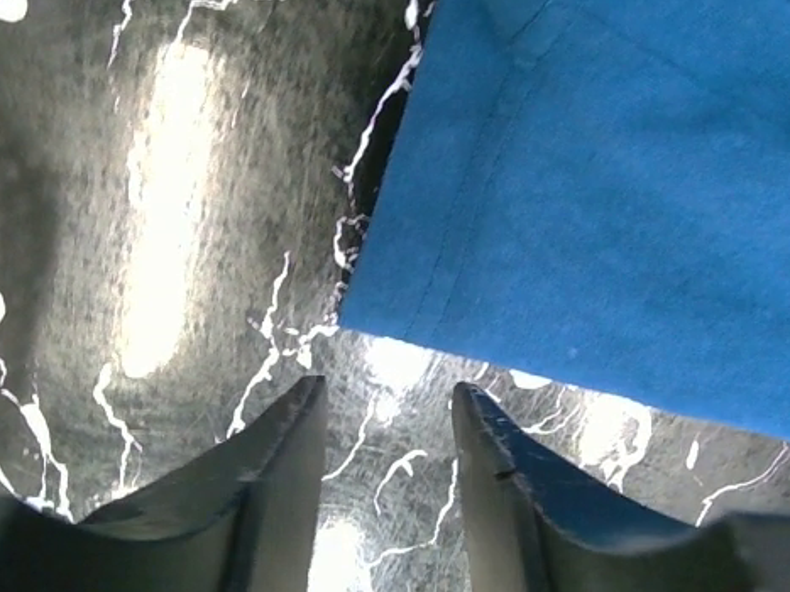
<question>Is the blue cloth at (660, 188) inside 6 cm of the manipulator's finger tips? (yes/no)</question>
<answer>no</answer>
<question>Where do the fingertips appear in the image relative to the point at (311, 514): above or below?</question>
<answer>above</answer>
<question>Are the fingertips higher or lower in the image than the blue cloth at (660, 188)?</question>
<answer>lower</answer>
